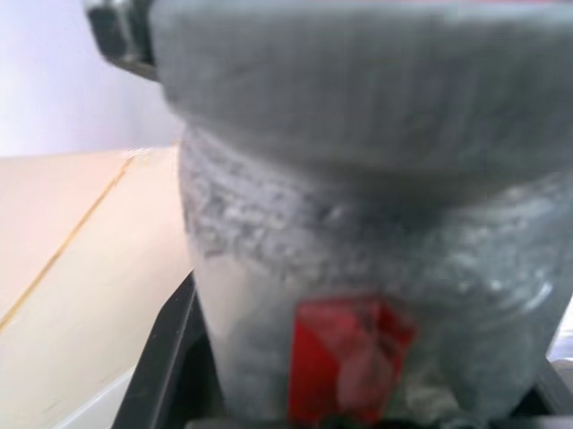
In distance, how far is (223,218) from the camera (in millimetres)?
63

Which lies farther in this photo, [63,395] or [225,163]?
[63,395]

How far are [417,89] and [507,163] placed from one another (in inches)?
0.72

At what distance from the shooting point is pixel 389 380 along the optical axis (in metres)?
0.06

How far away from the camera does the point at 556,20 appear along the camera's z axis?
43 mm

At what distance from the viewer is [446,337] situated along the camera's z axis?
0.06 meters

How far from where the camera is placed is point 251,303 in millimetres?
62

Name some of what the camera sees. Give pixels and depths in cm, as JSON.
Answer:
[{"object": "label", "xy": [351, 357], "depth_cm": 5.8}]

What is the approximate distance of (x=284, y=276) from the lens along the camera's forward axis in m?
0.06

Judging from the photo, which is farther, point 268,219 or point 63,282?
point 63,282

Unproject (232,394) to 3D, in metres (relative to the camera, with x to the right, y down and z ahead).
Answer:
(-0.011, 0.033, 0.065)

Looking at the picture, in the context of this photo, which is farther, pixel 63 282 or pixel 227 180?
pixel 63 282

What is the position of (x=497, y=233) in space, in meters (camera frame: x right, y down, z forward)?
(0.035, 0.003, 0.058)

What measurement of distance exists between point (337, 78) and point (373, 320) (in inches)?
1.51

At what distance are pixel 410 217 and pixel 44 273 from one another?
41.0 centimetres

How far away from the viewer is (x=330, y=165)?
57 millimetres

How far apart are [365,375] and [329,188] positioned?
1.25 inches

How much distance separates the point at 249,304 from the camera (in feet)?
0.21
